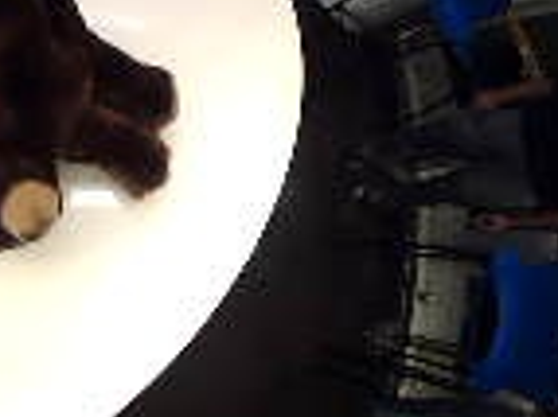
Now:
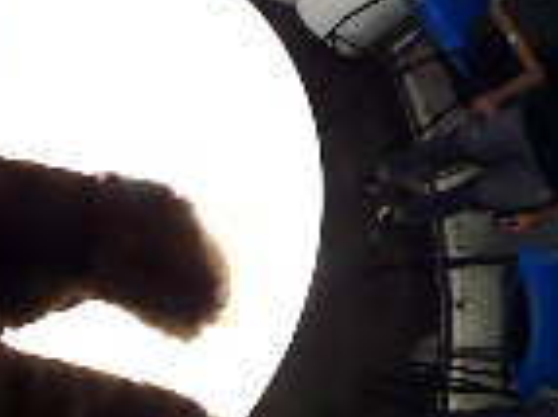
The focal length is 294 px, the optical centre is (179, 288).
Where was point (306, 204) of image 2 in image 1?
[276, 118]
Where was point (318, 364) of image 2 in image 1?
[271, 329]
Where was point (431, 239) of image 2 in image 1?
[403, 225]
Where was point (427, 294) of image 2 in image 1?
[392, 277]
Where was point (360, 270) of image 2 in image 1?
[327, 242]
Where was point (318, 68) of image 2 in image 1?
[318, 34]
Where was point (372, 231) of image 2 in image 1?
[343, 204]
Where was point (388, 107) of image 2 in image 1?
[382, 89]
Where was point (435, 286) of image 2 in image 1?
[401, 272]
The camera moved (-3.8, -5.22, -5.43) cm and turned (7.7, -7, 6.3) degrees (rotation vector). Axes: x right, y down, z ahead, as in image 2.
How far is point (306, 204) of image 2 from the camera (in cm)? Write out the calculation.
Same point in image 1: (276, 118)
Lens distortion: too large to triangulate
Estimated depth ≈ 34.5 cm
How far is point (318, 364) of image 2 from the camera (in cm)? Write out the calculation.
Same point in image 1: (271, 329)
Lens distortion: too large to triangulate
Estimated depth ≈ 123.5 cm
